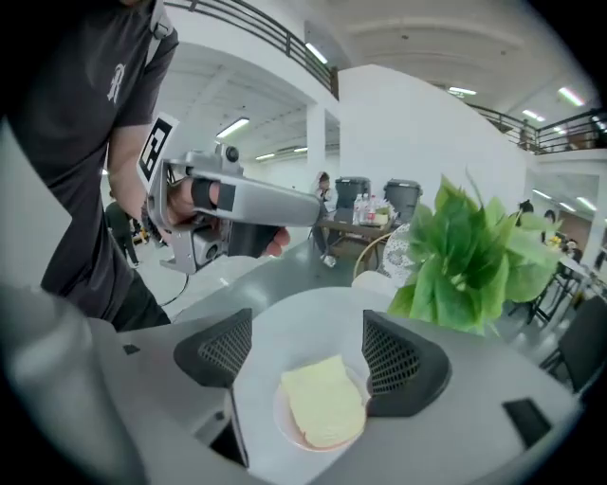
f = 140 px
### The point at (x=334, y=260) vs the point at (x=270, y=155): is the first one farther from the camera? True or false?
false

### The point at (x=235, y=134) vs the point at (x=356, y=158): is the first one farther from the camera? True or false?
true

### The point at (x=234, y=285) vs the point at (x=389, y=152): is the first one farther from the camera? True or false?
false

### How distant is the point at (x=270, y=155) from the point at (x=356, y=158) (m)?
Around 4.22 meters.

